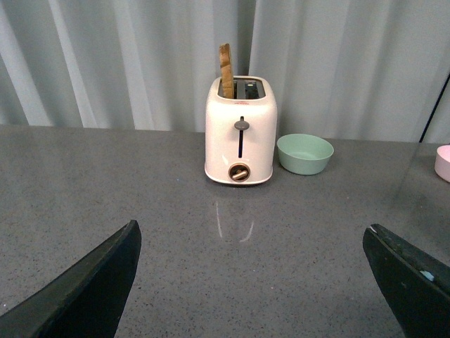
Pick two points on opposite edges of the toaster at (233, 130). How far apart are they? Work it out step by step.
Physical size ≈ 12.2 cm
Opposite edges: (205, 130), (275, 131)
Apparent size = sqrt((275 - 205)^2 + (131 - 130)^2) = 70 px
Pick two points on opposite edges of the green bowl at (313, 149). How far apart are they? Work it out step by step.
Physical size ≈ 11.2 cm
Opposite edges: (278, 154), (332, 154)
Apparent size = 332 - 278 = 54 px
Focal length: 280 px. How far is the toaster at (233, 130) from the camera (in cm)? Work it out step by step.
Depth = focal length * physical size / apparent size = 280 * 12.2 / 70 = 48.8 cm
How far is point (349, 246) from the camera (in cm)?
42.4
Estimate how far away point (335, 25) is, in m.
0.59
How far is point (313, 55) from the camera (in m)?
0.64
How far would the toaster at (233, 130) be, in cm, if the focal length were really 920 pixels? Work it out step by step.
Depth = focal length * physical size / apparent size = 920 * 12.2 / 70 = 160.3 cm
